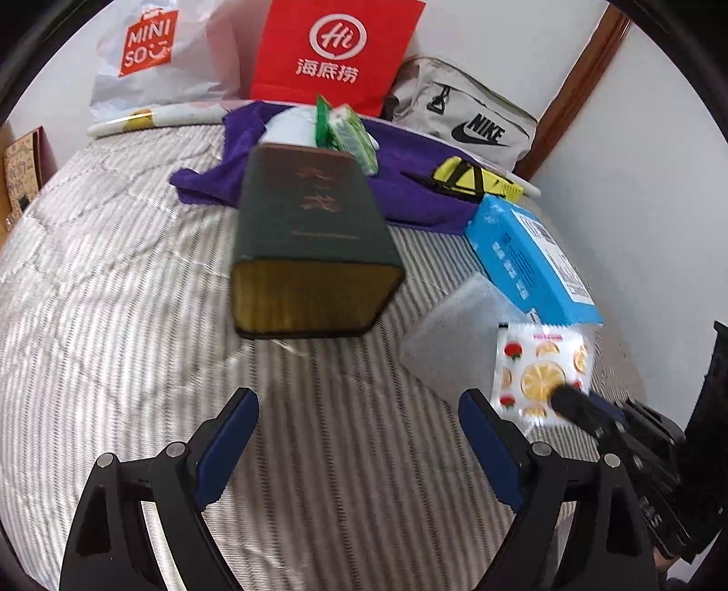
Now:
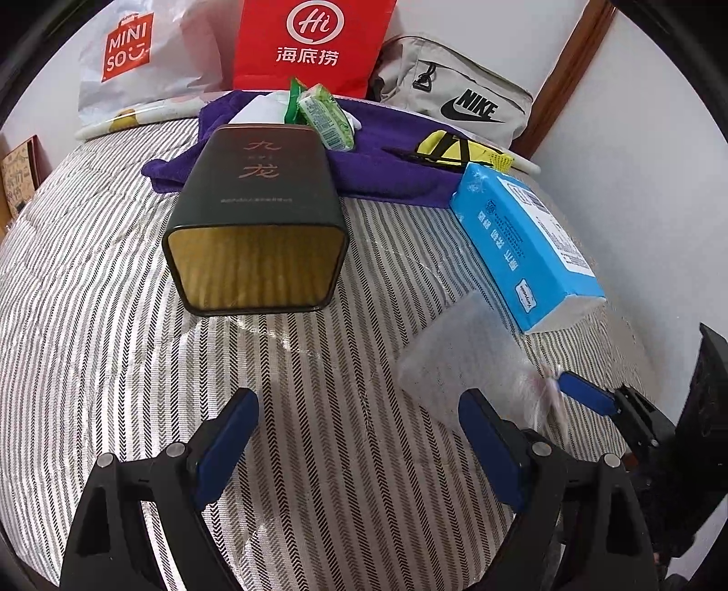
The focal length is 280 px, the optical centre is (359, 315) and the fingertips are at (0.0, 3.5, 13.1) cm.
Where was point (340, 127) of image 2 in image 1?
[366, 151]
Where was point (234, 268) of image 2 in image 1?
[291, 296]
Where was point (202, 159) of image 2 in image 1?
[253, 179]
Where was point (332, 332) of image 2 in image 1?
[373, 356]
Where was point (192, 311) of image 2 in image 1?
[240, 334]
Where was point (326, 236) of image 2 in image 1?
[386, 273]
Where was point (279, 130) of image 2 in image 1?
[324, 156]
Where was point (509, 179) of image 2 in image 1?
[521, 211]
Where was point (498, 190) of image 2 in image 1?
[513, 223]
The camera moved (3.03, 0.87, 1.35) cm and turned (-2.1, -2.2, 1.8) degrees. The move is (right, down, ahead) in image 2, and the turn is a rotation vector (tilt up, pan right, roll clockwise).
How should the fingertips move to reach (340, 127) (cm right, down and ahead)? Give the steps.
In image 1: (366, 151)
Lens distortion: too large to triangulate
Depth ≈ 22.9 cm
Right of the camera ≈ -1.9 cm
Down from the camera ≈ -18.5 cm
From the fingertips = (right, down, depth) − fingertips = (-1.9, -18.5, 22.9) − (0.0, 3.5, 13.1) = (-1.9, -22.0, 9.8) cm
Between the fingers? no
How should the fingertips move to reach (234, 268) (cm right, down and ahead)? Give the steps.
In image 1: (291, 296)
Lens distortion: too large to triangulate
Depth ≈ 11.3 cm
Right of the camera ≈ -5.5 cm
Down from the camera ≈ -2.1 cm
From the fingertips = (right, down, depth) − fingertips = (-5.5, -2.1, 11.3) − (0.0, 3.5, 13.1) = (-5.5, -5.6, -1.8) cm
Between the fingers? no
